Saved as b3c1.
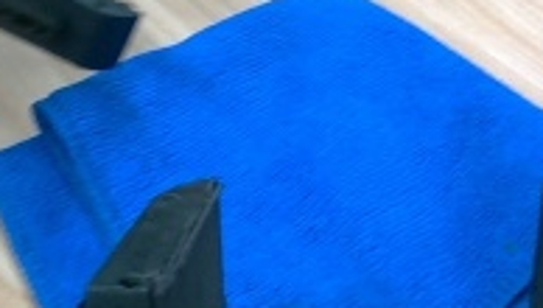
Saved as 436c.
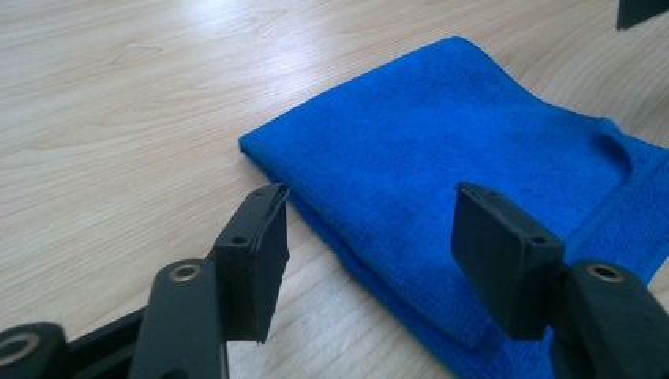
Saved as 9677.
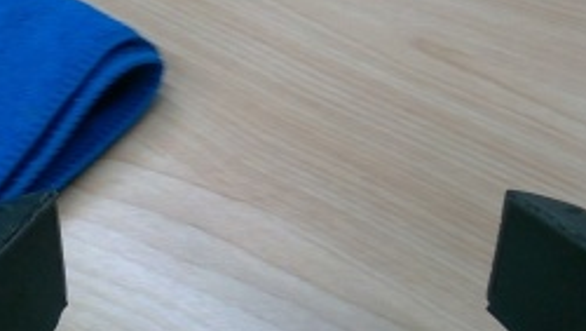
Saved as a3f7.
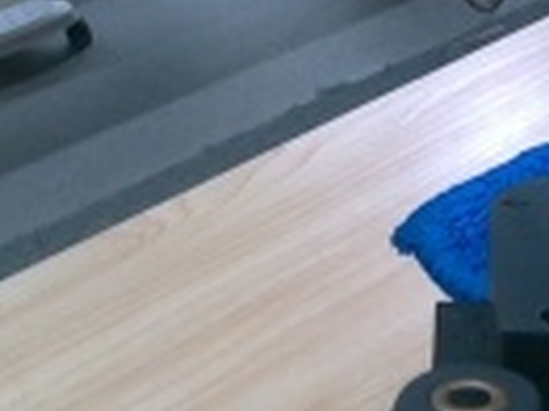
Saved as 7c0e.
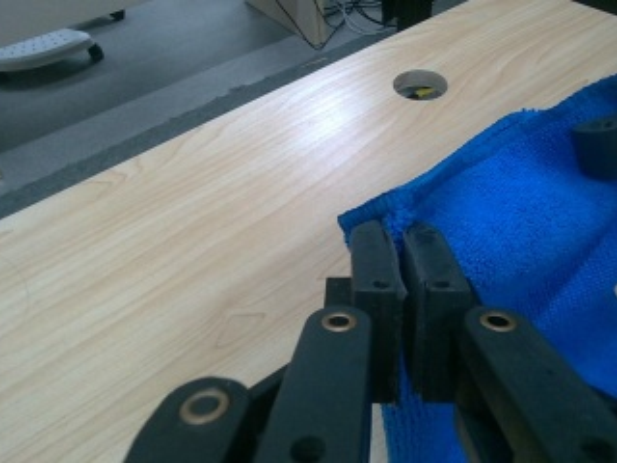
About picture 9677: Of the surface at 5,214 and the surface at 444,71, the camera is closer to the surface at 5,214.
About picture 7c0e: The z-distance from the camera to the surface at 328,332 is seven centimetres.
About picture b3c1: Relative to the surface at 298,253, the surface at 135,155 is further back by three centimetres.
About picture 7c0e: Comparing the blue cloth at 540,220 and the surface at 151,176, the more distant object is the surface at 151,176.
